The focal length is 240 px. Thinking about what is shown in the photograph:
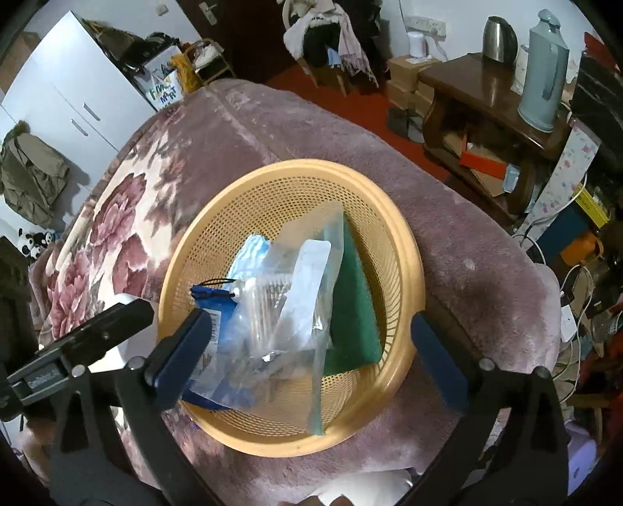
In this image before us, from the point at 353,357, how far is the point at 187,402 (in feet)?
0.533

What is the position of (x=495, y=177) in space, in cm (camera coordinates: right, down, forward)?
(72.5, -27.5, 69.0)

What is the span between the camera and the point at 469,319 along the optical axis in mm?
201

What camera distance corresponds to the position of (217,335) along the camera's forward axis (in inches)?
7.72

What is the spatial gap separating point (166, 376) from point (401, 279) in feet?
0.439

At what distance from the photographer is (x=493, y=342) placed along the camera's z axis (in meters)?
0.177

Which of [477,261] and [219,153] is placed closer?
[477,261]

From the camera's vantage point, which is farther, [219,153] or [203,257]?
[219,153]

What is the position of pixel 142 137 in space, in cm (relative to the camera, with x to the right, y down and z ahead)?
(-79.3, -53.5, 85.7)

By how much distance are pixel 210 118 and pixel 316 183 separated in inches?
23.47

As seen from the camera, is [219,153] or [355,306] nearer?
[355,306]

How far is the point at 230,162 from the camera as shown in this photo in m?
0.447

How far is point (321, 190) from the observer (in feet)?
0.771

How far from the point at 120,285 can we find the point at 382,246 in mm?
604

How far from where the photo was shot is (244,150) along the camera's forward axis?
44.4 centimetres

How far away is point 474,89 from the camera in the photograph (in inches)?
19.20

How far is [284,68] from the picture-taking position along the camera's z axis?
1773mm

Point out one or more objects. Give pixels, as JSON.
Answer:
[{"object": "clear zip bag", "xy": [296, 311]}]
